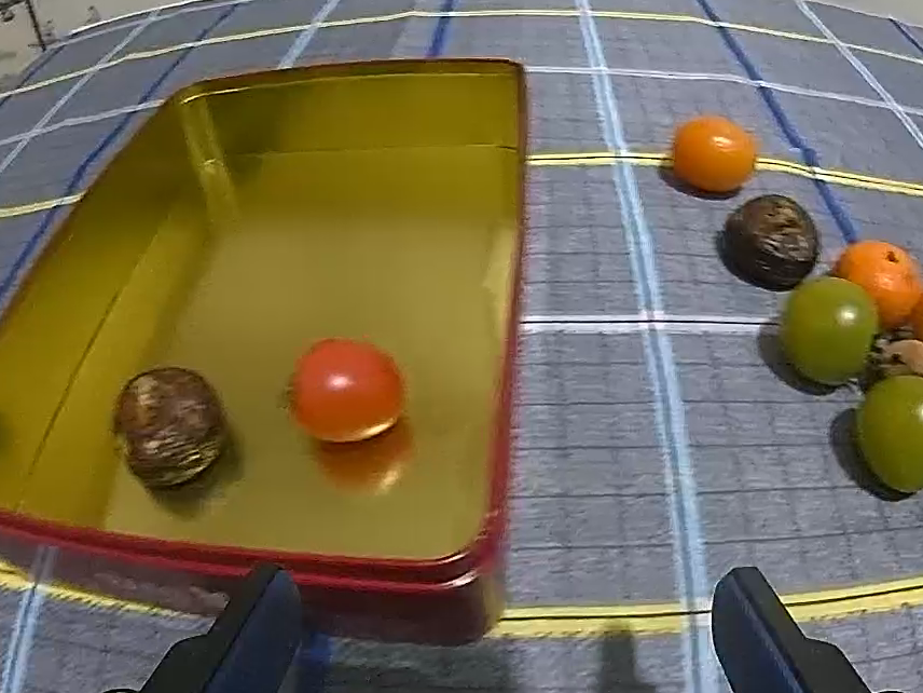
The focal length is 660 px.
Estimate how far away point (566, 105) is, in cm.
33.9
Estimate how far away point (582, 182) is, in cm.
29.1
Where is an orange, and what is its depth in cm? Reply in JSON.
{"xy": [886, 270], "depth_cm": 21.5}
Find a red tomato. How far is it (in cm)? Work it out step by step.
Location: (347, 388)
Endpoints: (290, 391), (403, 391)
Size in the image = 403 − 290 = 113 px
Real size ≈ 3.4 cm
Distance = focal length × real size / size in the image = 660 × 3.4 / 113 = 19.9 cm
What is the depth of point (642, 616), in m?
0.170
